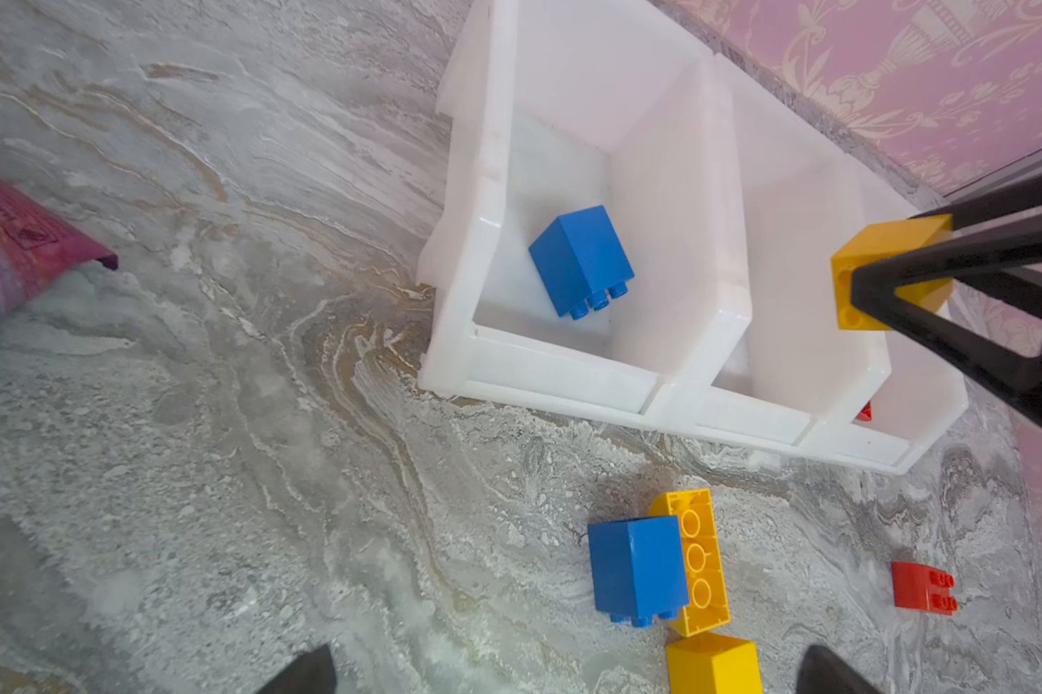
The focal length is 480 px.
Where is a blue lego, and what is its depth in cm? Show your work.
Position in the image: (578, 254)
Edges: (542, 280), (620, 245)
Apparent size = sqrt((620 - 542)**2 + (280 - 245)**2) = 85 px
Actual size ~ 4.3 cm
Depth = focal length * actual size / apparent size = 480 * 4.3 / 85 = 24.3 cm
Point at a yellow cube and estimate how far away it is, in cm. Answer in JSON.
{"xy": [711, 663], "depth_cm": 22.3}
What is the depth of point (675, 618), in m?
0.221
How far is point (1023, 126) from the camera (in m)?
0.587
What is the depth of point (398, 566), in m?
0.189
